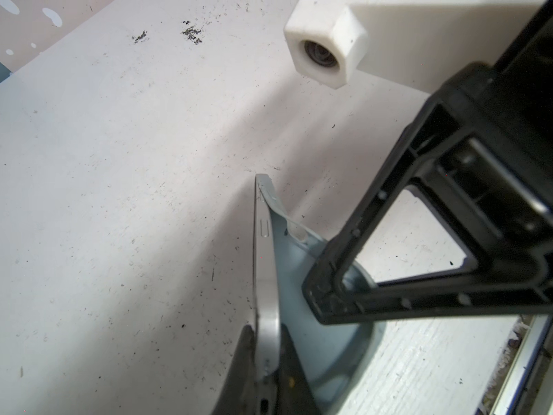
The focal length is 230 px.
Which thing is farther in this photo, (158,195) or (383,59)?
(158,195)

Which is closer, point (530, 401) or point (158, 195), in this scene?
point (530, 401)

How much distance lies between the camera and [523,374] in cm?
18.2

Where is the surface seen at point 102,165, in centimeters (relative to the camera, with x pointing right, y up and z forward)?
(-21.7, 4.9, 27.8)

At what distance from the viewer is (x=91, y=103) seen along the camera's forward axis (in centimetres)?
32.1

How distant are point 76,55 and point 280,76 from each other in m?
0.356

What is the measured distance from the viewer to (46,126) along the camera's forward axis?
1.026 feet

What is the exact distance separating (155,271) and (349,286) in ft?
0.653

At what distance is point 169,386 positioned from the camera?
0.188m

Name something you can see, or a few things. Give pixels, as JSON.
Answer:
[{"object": "silver phone", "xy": [265, 274]}]

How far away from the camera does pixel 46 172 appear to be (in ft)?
0.926

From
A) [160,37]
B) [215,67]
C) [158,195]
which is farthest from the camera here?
[160,37]

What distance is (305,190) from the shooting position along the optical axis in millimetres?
243

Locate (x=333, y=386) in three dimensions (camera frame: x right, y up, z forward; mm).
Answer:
(21, -64, 92)

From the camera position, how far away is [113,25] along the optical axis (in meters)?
0.389

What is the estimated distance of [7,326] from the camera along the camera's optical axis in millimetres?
216

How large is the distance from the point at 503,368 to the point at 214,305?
0.738ft

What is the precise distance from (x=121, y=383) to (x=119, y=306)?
0.192 ft
